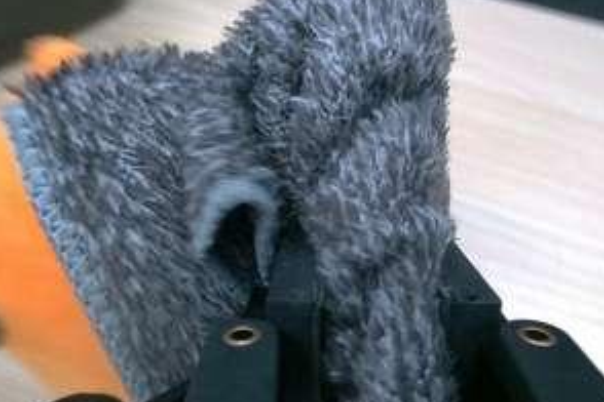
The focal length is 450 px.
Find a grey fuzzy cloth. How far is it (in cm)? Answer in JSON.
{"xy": [185, 148], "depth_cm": 9.1}
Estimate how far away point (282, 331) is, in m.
0.075
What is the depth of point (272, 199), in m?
0.089
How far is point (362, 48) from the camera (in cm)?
8.5
